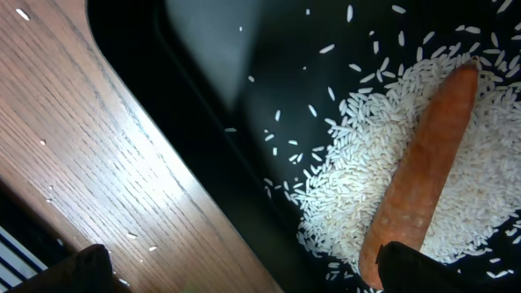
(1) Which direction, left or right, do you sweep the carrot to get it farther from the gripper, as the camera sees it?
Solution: Right.
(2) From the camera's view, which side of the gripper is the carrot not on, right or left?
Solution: Left.
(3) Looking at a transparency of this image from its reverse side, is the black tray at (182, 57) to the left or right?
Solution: Right.
